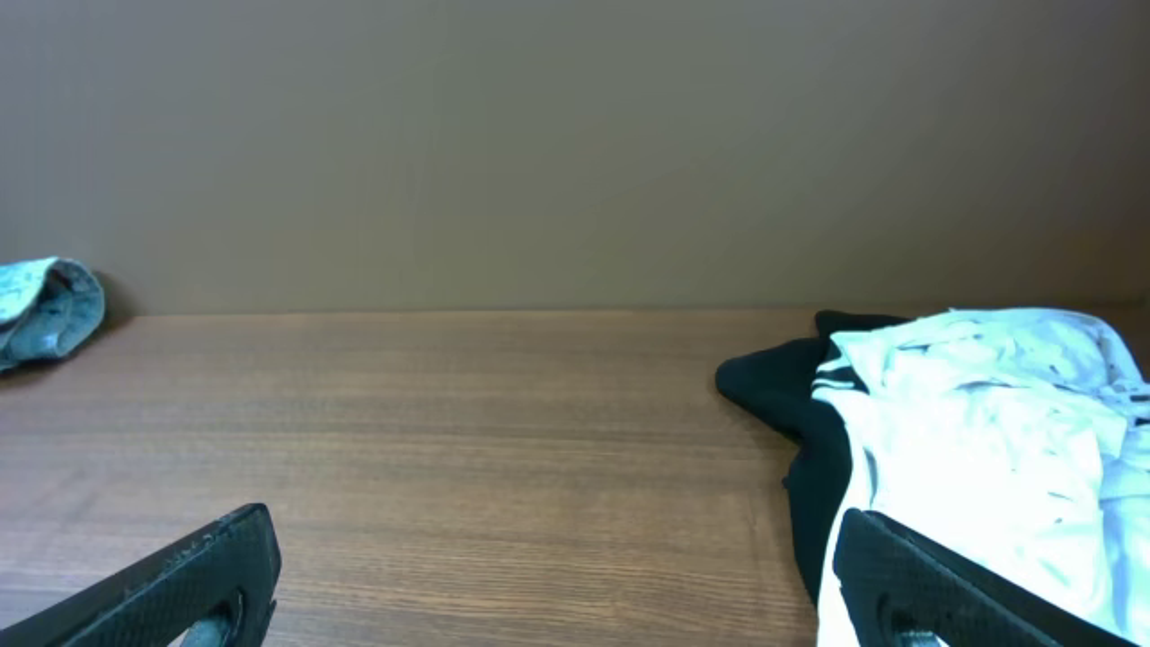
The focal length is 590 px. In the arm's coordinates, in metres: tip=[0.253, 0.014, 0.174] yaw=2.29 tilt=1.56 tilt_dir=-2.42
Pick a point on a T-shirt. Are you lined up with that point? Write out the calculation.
T-shirt: at (980, 441)
Going straight down, the gripper lands: below the image
Error right in the image ≈ 0.242 m
Error up in the image ≈ 0.224 m
Image right, in the arm's axes = (cos(yaw), sin(yaw)) = (cos(2.29), sin(2.29)) = (-0.659, 0.752)
Image up, in the arm's axes = (-sin(yaw), cos(yaw)) = (-0.752, -0.659)
Move = error right × image right + error up × image up = 0.242 × (-0.659, 0.752) + 0.224 × (-0.752, -0.659) = (-0.328, 0.034) m
Target = tip + move = (0.253, 0.014) + (-0.328, 0.034) = (-0.075, 0.048) m
Distance to move = √((-0.328)² + 0.034²) = 0.330 m
Lined up (within 0.02 m)? 0.330 ≥ 0.02, so no
